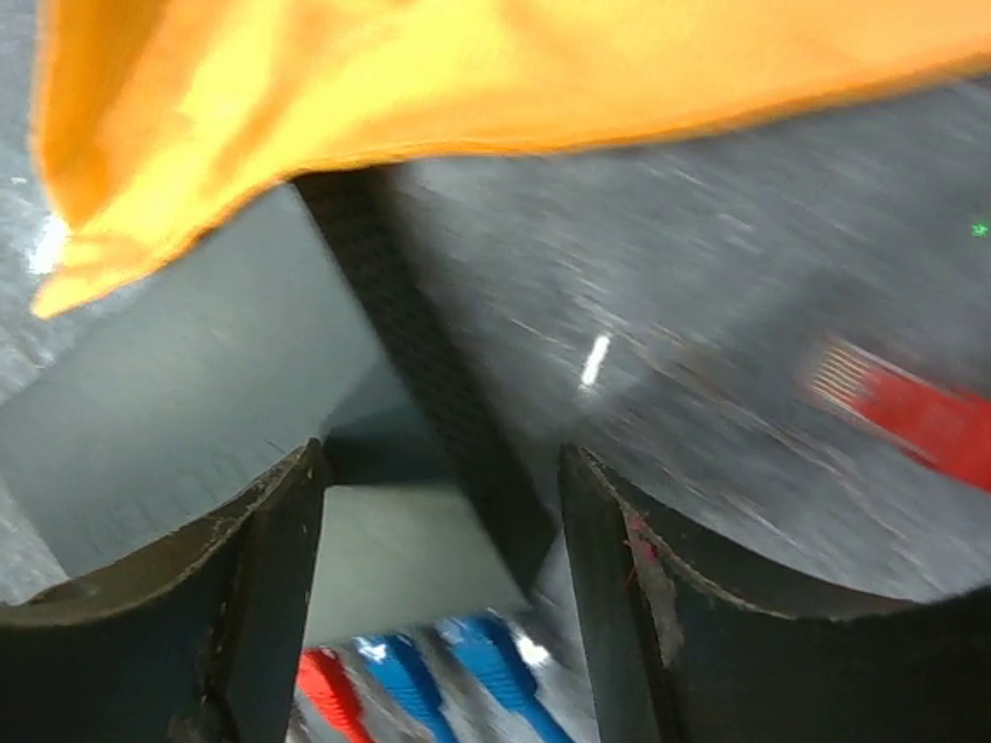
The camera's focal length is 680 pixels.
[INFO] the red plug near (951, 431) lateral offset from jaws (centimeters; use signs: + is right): 9
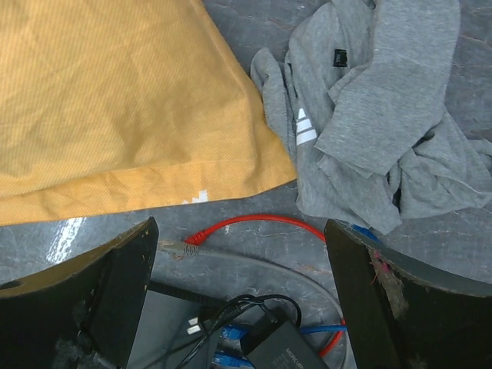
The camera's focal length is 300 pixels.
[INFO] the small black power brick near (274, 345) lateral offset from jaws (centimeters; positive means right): 3
